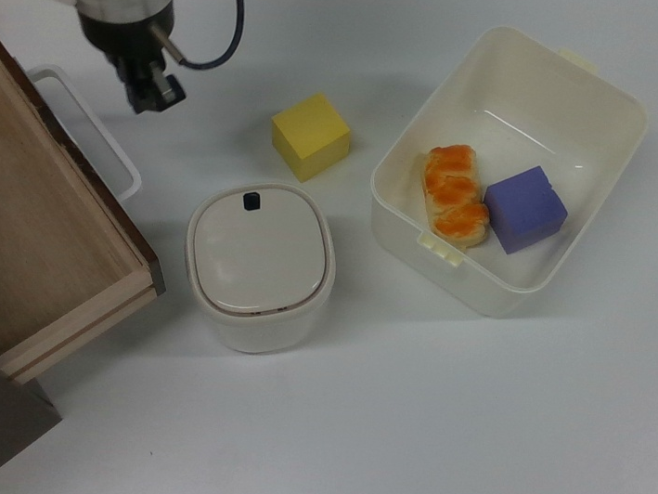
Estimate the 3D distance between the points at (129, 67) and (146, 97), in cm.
3.1
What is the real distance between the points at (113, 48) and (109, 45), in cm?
0.4
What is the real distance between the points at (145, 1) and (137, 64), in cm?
9.5
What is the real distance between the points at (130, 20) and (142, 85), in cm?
12.3
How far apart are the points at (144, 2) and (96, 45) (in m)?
0.081
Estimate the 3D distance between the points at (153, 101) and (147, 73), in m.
0.029
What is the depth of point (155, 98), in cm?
67.9
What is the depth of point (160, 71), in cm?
67.7
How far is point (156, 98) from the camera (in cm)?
67.9
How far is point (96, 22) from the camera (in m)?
0.613
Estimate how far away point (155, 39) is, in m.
0.644
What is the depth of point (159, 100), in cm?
67.8
